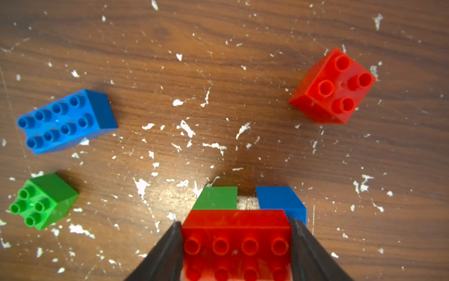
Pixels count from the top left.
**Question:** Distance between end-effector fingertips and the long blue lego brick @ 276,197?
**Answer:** About 45 mm.

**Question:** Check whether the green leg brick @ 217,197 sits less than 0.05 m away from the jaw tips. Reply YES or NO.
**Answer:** YES

